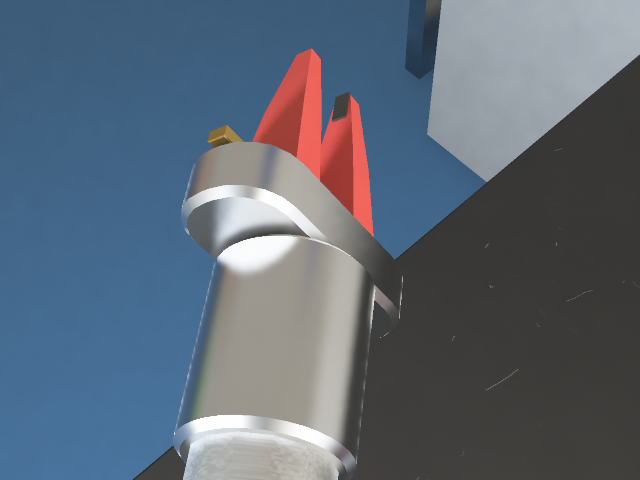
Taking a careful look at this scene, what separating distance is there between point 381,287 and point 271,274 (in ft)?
0.199

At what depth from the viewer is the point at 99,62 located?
6.156ft

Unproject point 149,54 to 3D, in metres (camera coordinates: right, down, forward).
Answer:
(-0.352, -0.383, 1.883)

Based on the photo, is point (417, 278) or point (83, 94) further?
point (83, 94)

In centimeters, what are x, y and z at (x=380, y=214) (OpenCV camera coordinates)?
(11.0, -4.7, 166.4)

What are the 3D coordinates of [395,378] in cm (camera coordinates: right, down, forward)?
(5.3, 9.7, 64.0)

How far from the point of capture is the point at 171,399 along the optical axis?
1.494 meters

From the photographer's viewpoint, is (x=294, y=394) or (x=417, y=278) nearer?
(x=294, y=394)

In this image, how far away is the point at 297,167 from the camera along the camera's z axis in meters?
0.337

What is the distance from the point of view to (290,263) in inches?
12.82

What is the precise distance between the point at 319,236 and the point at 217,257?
0.041 metres

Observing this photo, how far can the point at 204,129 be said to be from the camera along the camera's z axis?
1.778 m

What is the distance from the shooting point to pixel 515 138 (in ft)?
5.017

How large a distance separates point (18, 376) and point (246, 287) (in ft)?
4.299

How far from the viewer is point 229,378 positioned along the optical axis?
301 mm

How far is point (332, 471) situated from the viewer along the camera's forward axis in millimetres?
305

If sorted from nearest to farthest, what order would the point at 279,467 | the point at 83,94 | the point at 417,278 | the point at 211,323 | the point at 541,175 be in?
1. the point at 279,467
2. the point at 211,323
3. the point at 417,278
4. the point at 541,175
5. the point at 83,94

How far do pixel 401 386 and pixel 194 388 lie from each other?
13.62 inches

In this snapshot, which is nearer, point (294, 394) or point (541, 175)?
point (294, 394)

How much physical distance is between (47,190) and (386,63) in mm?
712

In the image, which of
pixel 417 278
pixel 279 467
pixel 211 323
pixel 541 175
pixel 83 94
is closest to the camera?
pixel 279 467

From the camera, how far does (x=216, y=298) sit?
330 millimetres

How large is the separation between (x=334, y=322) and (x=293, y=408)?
3.8cm
